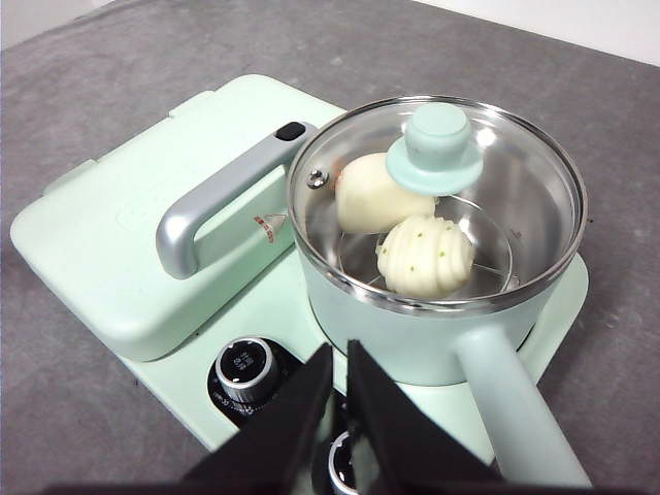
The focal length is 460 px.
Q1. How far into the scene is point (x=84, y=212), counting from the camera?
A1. 333 millimetres.

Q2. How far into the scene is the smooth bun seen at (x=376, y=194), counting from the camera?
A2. 282 millimetres.

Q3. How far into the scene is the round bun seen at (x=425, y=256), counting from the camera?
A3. 253 millimetres.

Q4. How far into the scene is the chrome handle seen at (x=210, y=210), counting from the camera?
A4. 278 millimetres.

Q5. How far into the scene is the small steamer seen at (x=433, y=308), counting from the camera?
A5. 209 millimetres.

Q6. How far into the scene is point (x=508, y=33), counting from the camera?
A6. 634 millimetres.

